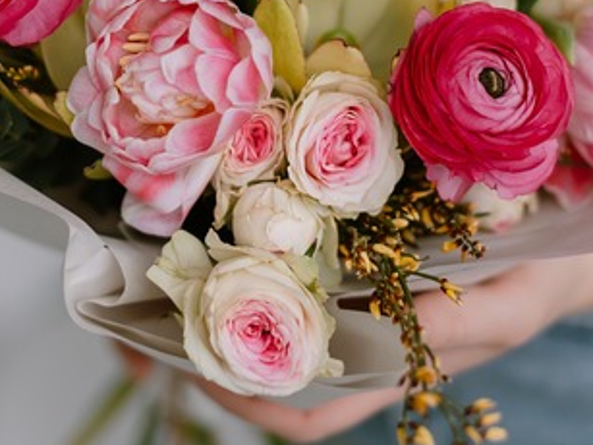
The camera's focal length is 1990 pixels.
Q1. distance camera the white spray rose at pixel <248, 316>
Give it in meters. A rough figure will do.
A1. 0.55 m.

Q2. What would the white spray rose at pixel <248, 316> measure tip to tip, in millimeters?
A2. 59 mm.

